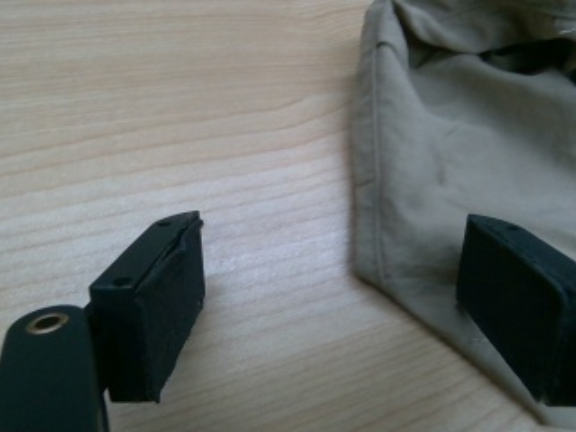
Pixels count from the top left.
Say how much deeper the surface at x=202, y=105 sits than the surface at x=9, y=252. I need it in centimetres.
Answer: 3cm.
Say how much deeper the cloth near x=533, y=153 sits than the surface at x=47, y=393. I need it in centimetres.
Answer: 9cm.
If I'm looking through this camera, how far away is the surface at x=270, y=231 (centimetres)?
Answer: 12cm.
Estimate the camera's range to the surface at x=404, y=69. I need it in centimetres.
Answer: 13cm.
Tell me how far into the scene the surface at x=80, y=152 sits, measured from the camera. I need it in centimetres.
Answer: 13cm.
